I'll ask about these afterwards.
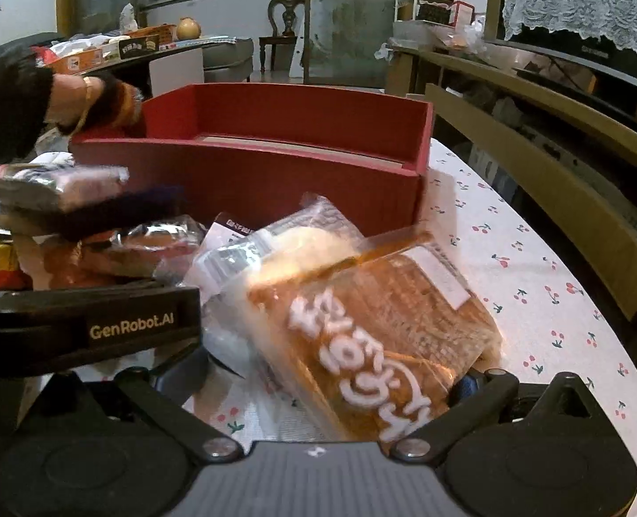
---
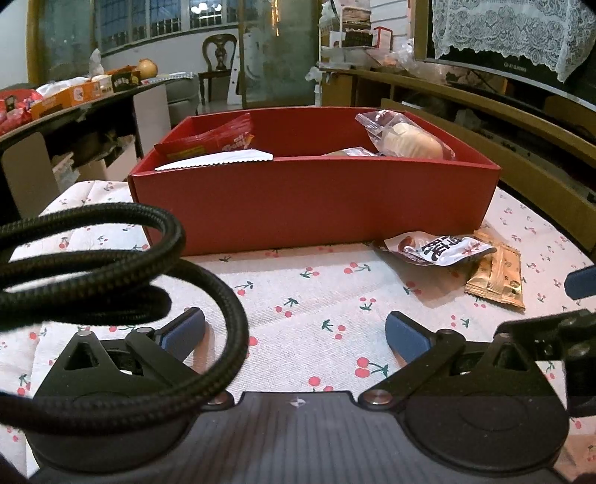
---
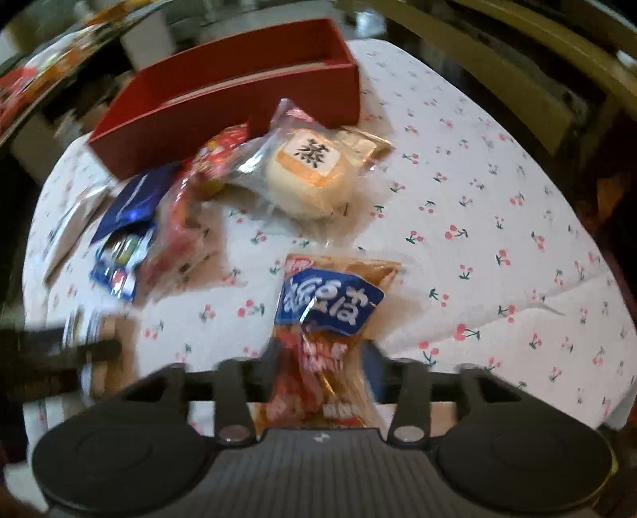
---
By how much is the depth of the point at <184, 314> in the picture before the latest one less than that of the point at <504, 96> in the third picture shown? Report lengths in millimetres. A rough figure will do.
151 mm
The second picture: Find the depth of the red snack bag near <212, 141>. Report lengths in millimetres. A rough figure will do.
195 mm
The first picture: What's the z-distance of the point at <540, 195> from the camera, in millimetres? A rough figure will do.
315 mm
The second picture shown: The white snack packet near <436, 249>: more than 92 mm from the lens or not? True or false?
True
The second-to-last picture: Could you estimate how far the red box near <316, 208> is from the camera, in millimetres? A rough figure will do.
181 mm
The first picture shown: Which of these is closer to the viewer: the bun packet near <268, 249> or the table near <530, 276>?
The bun packet
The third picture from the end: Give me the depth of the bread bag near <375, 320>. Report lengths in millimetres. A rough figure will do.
113 mm
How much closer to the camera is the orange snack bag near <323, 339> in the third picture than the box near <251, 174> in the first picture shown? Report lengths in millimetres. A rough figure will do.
45 mm
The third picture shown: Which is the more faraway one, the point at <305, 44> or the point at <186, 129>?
The point at <305, 44>
